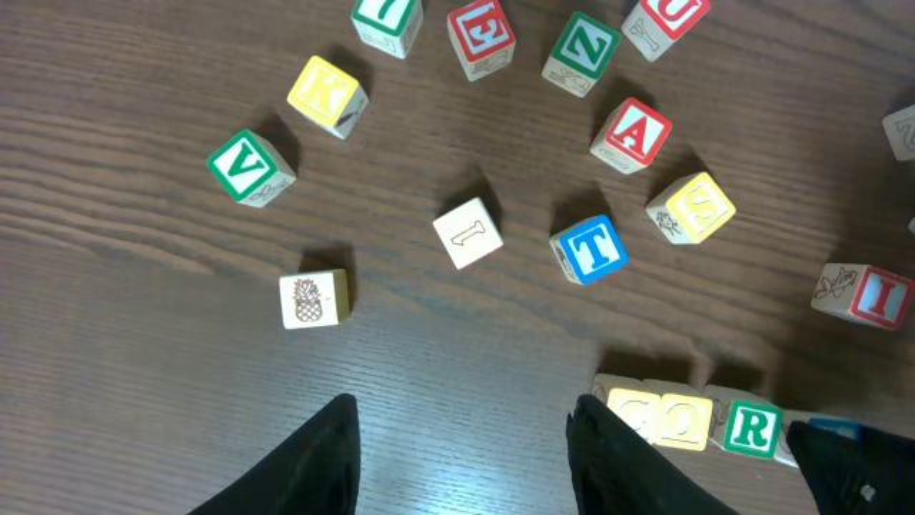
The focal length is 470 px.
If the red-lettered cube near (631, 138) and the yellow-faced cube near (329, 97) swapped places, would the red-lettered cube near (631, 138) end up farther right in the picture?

No.

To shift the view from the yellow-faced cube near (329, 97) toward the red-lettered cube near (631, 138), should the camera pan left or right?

Right.

